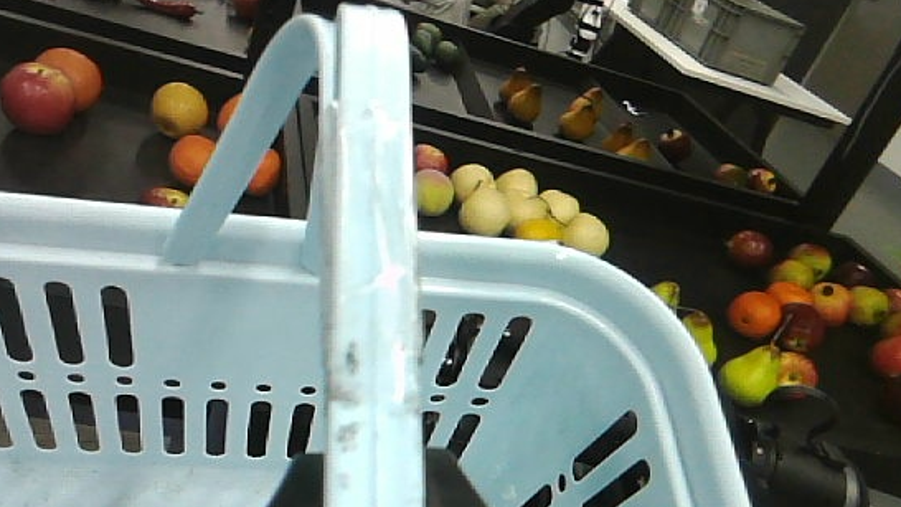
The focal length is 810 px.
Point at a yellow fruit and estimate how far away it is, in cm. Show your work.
Pixel: (180, 106)
Opposite edges: (150, 116), (207, 102)
Apparent size = √((207 - 150)² + (116 - 102)²) = 59 px
Real size ≈ 8.4 cm
Distance = focal length · real size / apparent size = 810 · 8.4 / 59 = 115.3 cm
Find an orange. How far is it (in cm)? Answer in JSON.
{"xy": [75, 73], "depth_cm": 115.2}
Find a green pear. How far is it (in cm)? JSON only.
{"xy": [751, 372], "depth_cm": 108.2}
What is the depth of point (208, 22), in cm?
174.3
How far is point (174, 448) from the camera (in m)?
0.337
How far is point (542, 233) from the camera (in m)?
1.251
